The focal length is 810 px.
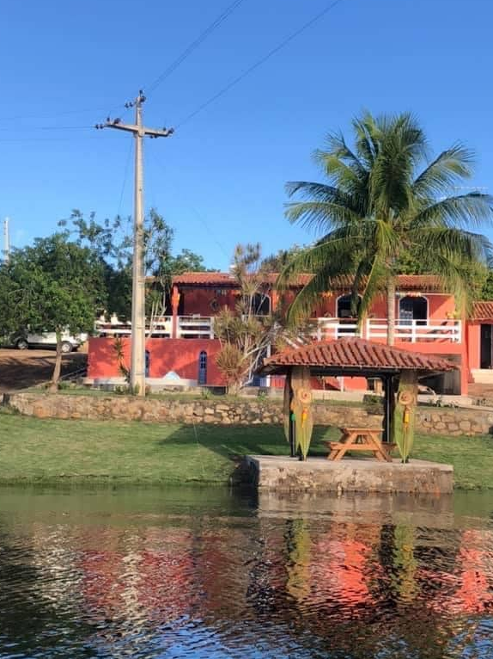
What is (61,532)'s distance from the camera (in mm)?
12182

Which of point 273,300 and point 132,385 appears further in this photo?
point 273,300

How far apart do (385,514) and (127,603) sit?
7891 mm

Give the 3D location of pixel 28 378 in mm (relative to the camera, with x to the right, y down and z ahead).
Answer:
(-9292, 2075, 34830)

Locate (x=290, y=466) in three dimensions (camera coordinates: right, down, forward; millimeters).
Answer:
(971, 3006, 17707)

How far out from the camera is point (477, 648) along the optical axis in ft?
23.0

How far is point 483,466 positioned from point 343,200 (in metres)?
10.0

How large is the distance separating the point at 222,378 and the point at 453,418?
9754 millimetres

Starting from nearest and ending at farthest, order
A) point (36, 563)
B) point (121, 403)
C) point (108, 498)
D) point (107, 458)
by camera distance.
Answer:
point (36, 563) → point (108, 498) → point (107, 458) → point (121, 403)

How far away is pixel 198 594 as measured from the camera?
865 centimetres

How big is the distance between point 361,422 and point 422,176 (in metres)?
7.97

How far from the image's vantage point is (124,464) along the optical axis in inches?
774

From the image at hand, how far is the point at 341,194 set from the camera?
26.3 metres

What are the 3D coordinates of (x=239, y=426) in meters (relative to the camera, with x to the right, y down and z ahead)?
(-0.22, 2.88, 24.07)

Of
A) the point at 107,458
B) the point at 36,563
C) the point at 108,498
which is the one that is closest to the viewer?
the point at 36,563

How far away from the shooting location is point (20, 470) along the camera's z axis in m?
18.9

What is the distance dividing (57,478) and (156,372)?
13294mm

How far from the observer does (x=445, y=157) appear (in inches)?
998

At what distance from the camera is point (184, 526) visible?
42.6ft

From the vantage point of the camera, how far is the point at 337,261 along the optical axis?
84.7 feet

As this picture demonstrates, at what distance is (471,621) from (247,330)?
20718 millimetres

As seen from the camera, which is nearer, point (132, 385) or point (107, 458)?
point (107, 458)

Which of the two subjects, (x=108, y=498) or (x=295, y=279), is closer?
(x=108, y=498)
